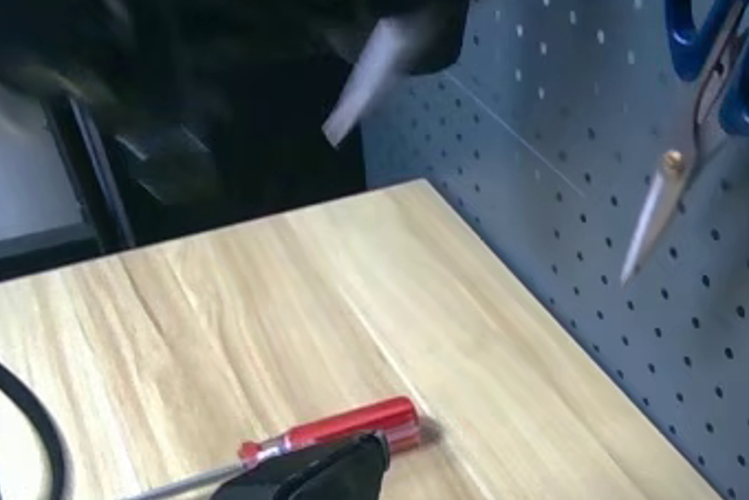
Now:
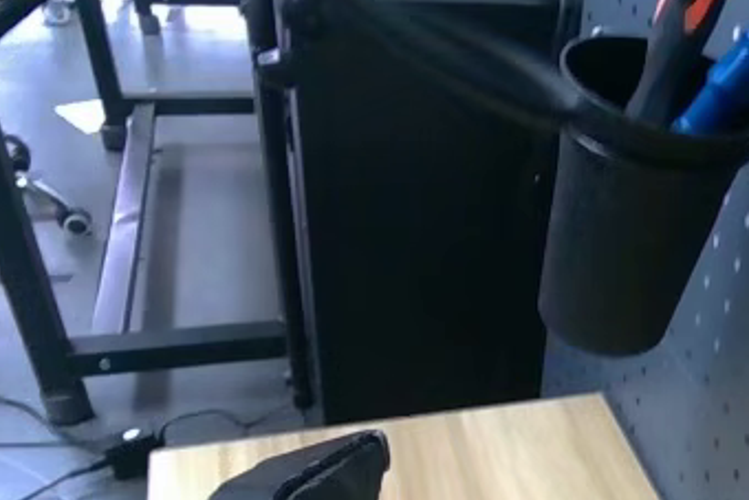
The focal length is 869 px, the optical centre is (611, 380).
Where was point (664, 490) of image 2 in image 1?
[500, 247]
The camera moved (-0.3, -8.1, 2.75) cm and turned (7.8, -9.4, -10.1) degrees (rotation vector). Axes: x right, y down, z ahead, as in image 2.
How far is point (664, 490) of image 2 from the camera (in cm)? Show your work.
Same point in image 1: (500, 247)
Lens distortion: small
Corrected for the turn = (500, 247) rotated by (-7.8, 9.4, 10.1) degrees = (657, 362)
Parallax in y = 362 − 490 = -128 px
Pixels from centre = 362 − 380 = -18 px
Depth = (focal length × move down − pixels from centre × move ahead) / parallax = (869 × (-8.1) − (-18) × 2.75) / (-128) = (-7038.9 − (-49.5)) / (-128) = -6989.4 / (-128) = 54.6 cm
